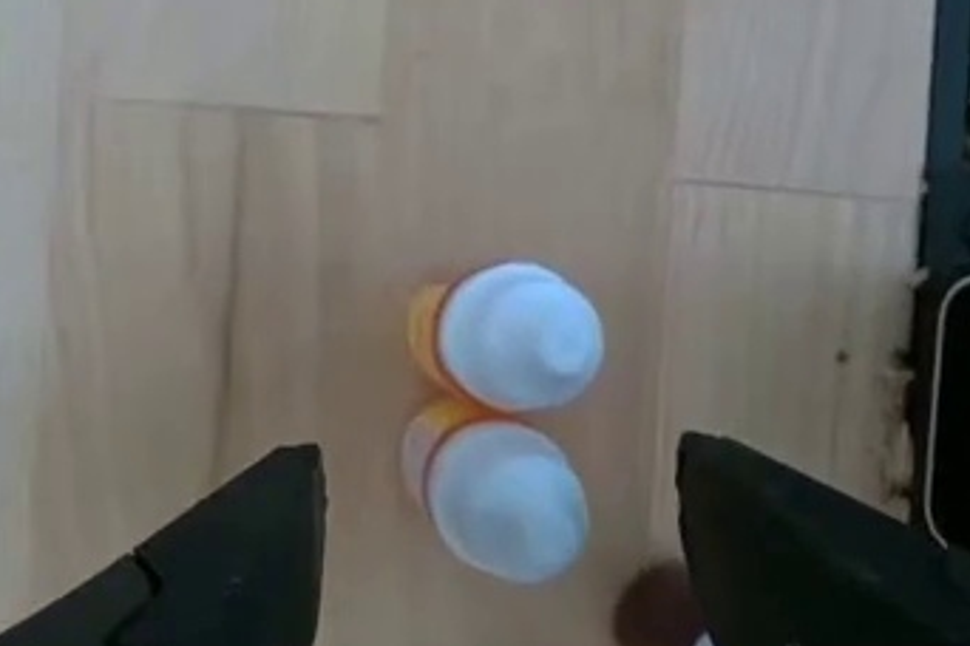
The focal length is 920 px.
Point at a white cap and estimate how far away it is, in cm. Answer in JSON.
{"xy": [506, 494], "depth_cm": 10.0}
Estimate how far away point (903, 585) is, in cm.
6.7
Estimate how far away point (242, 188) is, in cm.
13.5
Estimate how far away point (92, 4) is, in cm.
13.2
